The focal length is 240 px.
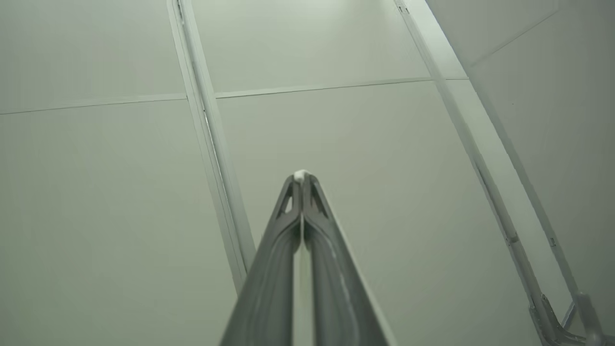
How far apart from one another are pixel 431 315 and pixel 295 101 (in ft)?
2.213

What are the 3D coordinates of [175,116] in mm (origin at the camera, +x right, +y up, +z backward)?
(-341, 131, -607)

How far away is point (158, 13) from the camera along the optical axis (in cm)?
66.1

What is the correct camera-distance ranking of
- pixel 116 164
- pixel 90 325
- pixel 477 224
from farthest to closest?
1. pixel 477 224
2. pixel 116 164
3. pixel 90 325

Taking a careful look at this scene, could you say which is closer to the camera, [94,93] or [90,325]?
[90,325]

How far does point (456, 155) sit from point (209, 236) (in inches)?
31.15

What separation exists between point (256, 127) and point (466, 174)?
68.6cm

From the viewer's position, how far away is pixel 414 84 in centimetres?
83.3

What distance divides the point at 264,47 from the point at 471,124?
2.406 ft

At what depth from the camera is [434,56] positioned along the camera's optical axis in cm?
85.3

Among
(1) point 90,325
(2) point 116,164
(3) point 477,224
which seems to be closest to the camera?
(1) point 90,325

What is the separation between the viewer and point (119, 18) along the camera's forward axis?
62.7cm

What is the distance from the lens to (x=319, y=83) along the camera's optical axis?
2.410 feet

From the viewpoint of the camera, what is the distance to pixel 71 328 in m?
0.419

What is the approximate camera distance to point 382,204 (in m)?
0.680

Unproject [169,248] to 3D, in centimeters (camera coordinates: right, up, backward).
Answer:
(-31.0, -18.4, -52.5)

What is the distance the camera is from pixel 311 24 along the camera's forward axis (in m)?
0.783

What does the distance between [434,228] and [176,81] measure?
0.842m

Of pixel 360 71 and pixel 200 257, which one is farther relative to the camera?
pixel 360 71

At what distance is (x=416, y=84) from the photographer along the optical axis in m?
0.835

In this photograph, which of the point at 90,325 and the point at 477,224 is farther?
the point at 477,224

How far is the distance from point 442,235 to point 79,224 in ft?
2.995

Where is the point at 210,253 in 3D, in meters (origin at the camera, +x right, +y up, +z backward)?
(-0.226, -0.203, -0.552)
